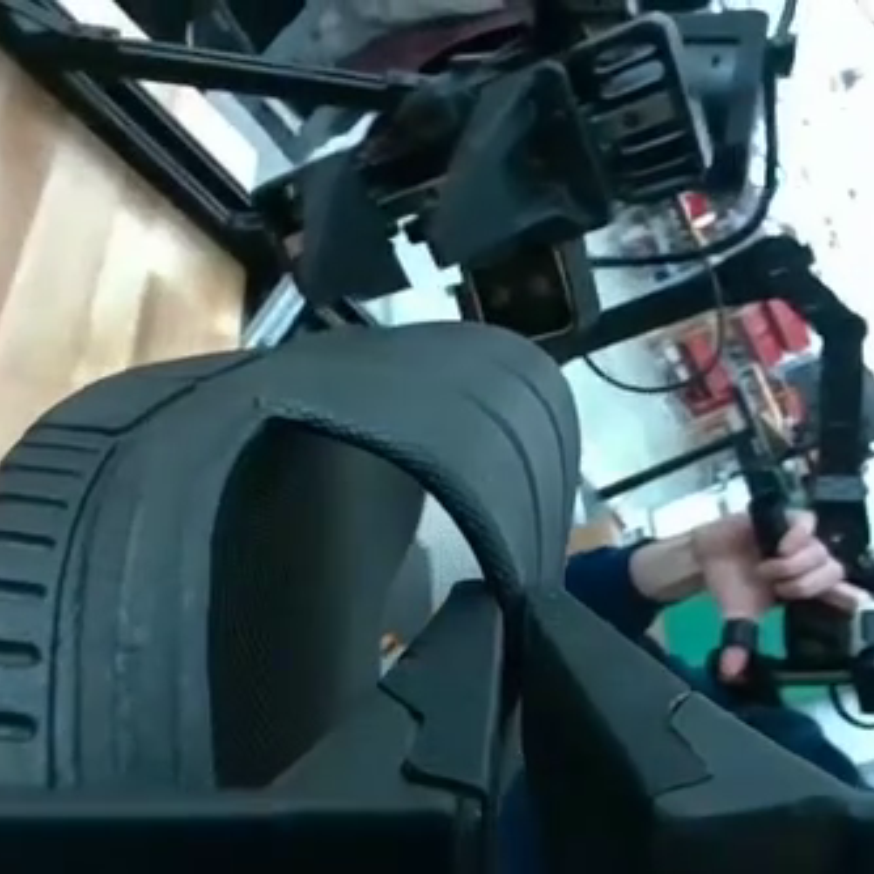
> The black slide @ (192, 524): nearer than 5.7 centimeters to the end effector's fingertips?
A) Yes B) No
A
